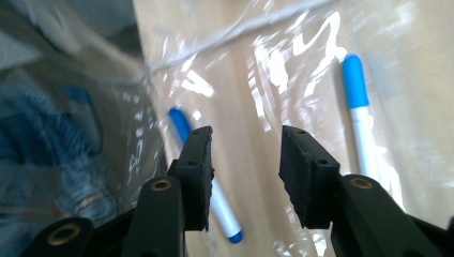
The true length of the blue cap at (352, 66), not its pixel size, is 2 in.
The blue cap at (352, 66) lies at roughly 8 in from the camera.
